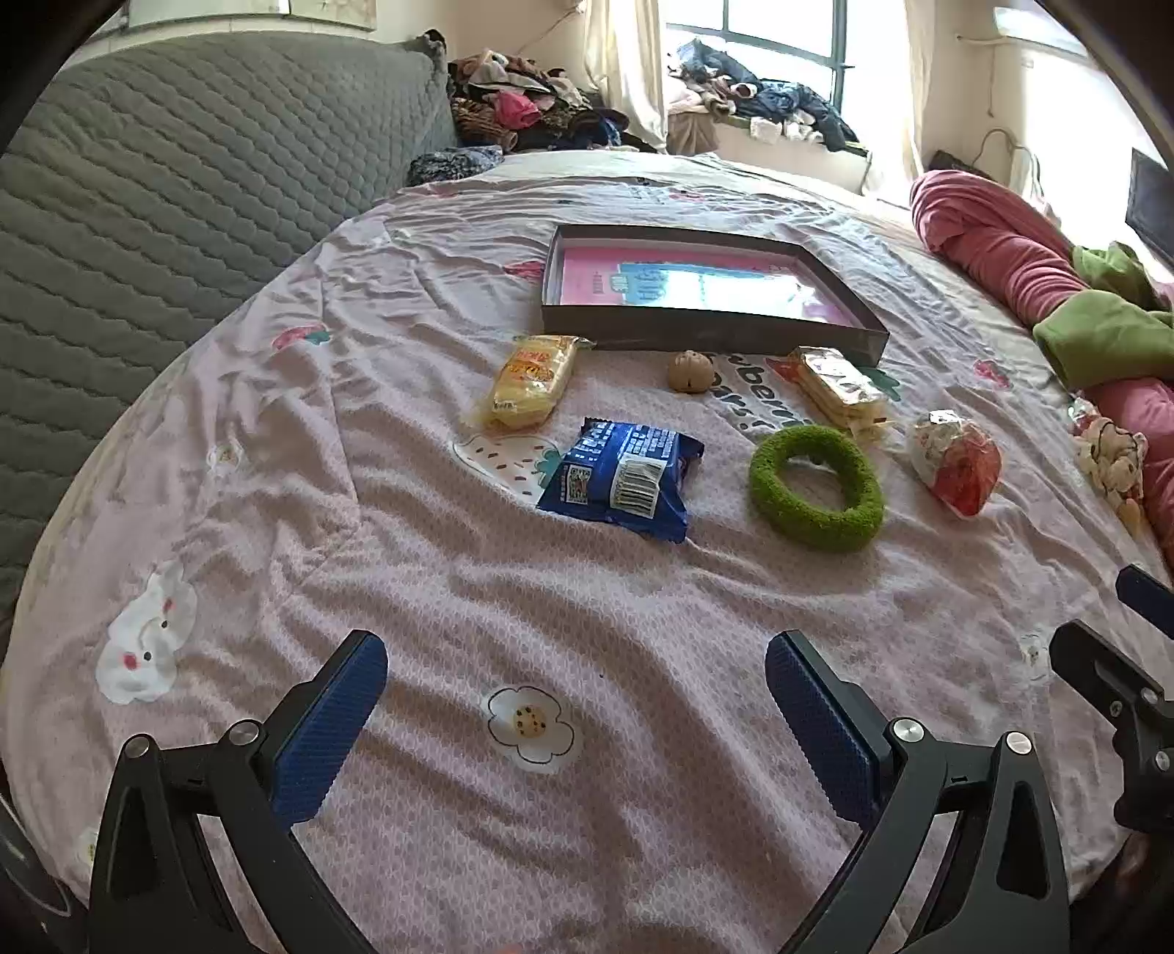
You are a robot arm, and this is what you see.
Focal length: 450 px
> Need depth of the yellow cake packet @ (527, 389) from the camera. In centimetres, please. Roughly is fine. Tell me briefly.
Looks like 25 cm.
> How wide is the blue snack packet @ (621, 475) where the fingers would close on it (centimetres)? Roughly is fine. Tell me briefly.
Just about 6 cm.
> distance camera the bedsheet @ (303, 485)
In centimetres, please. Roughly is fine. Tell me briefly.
23 cm from the camera.
